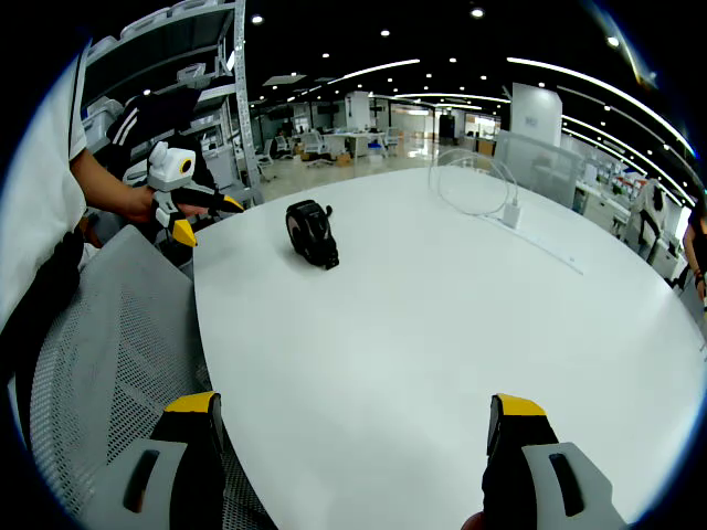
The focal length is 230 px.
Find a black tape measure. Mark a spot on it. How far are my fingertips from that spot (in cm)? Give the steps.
Where the fingertips would meet: pixel (363, 388), depth: about 12.5 cm
Black tape measure: pixel (305, 218), depth: about 31.0 cm
Forward = object depth - fingertip depth = 31.0 - 12.5 = 18.5 cm
Right of the fingertips: about -7.5 cm
Down from the fingertips: about -14.9 cm
Distance = sqrt(forward^2 + right^2 + down^2) = sqrt(18.5^2 + (-7.5)^2 + (-14.9)^2) = 24.9 cm
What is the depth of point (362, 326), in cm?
24.9
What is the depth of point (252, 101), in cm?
393.2
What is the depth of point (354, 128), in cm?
450.9
